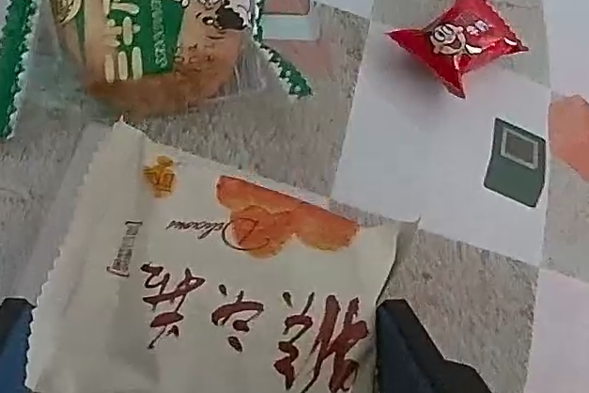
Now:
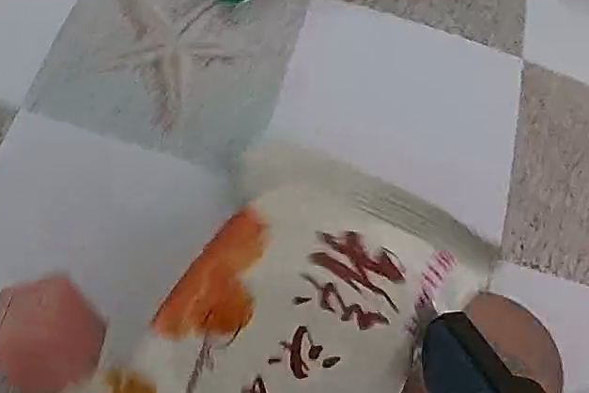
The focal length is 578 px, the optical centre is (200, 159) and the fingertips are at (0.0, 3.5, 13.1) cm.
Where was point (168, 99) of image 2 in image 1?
out of view
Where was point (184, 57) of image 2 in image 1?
out of view
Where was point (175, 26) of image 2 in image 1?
out of view
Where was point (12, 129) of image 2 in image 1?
out of view
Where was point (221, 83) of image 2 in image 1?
out of view
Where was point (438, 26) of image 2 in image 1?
[229, 162]
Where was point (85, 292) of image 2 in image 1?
out of view
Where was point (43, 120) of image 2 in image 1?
out of view
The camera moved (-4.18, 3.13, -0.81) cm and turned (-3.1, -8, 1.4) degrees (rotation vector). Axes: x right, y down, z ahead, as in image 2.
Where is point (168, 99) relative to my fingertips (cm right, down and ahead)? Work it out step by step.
Match in image 1: out of view, so can't triangulate
Depth: about 15.4 cm
Right of the camera = (x - centre x) * depth / focal length = (168 - 200) * 15.4 / 578 = -0.9 cm
Down from the camera = (y - centre y) * depth / focal length = (99 - 159) * 15.4 / 578 = -1.6 cm
From the fingertips = (right, down, depth) - fingertips = (-0.9, -1.6, 15.4) - (0.0, 3.5, 13.1) = (-0.9, -5.1, 2.3) cm
If I closed now, would that point be between the fingertips? no
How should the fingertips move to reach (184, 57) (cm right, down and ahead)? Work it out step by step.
Match in image 1: out of view, so can't triangulate
Depth: about 15.9 cm
Right of the camera = (x - centre x) * depth / focal length = (184 - 200) * 15.9 / 578 = -0.4 cm
Down from the camera = (y - centre y) * depth / focal length = (57 - 159) * 15.9 / 578 = -2.8 cm
From the fingertips = (right, down, depth) - fingertips = (-0.4, -2.8, 15.9) - (0.0, 3.5, 13.1) = (-0.4, -6.3, 2.8) cm
If I closed now, would that point be between the fingertips? no
